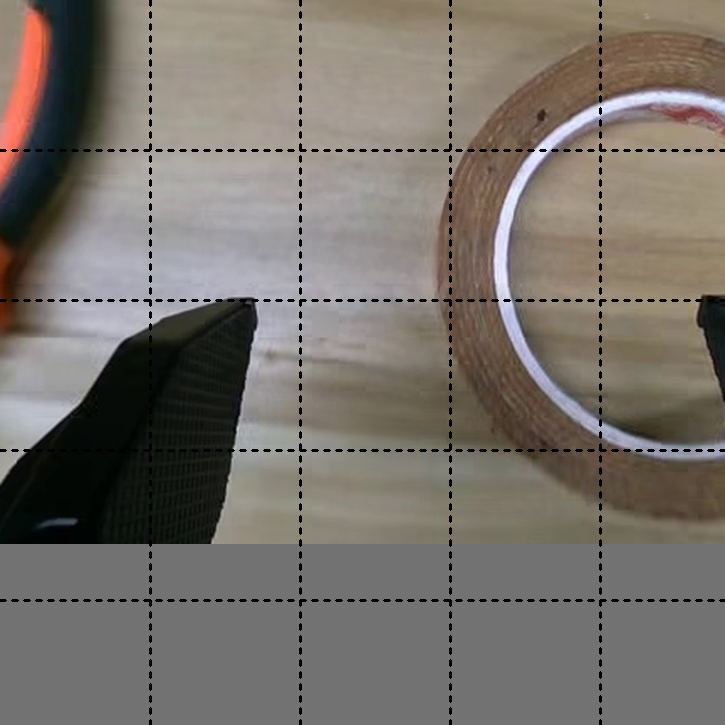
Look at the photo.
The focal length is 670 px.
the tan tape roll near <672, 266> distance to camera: 7 in
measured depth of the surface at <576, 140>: 7 in
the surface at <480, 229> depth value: 7 in
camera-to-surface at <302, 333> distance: 6 in
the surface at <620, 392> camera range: 6 in
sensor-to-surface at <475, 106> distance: 7 in
